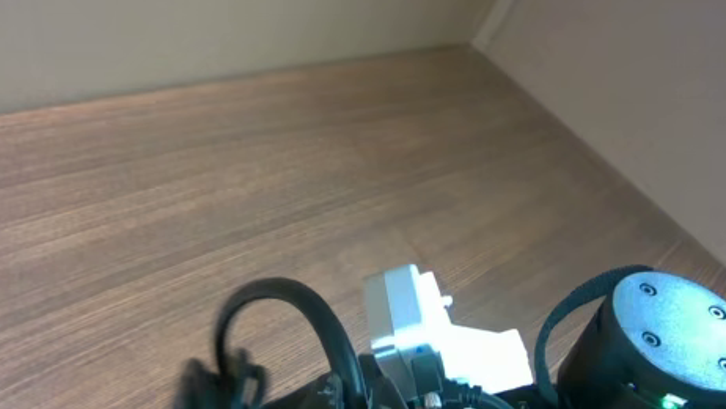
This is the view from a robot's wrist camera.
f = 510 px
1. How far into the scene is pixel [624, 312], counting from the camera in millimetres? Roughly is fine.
194 mm.
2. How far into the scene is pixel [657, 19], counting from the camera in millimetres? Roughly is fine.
767 mm.
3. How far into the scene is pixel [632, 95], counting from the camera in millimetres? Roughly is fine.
818 mm.
